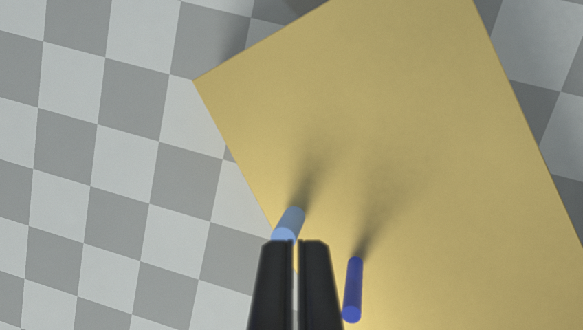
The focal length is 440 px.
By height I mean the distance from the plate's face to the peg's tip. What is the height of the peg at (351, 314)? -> 3.5 centimetres.
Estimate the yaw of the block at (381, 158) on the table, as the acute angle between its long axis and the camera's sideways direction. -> 62 degrees.
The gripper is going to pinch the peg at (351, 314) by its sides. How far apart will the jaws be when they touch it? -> 0.6 centimetres.
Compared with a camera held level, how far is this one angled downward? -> 73 degrees.
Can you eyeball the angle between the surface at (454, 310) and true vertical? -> 90 degrees.
